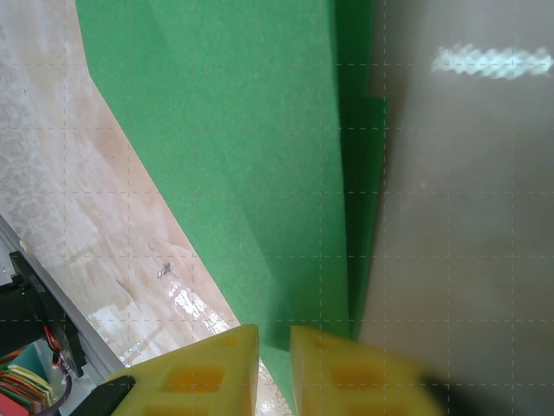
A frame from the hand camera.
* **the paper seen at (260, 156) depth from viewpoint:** 73 mm.
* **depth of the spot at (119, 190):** 144 mm.
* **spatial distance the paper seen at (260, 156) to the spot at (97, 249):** 159 mm.
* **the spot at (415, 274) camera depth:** 63 mm.
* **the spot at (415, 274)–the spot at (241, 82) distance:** 50 mm.
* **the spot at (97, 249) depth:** 193 mm.
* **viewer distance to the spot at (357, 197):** 63 mm.
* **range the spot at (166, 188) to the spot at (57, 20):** 90 mm.
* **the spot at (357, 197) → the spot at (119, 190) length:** 116 mm.
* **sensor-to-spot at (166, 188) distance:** 110 mm.
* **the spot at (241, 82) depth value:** 69 mm.
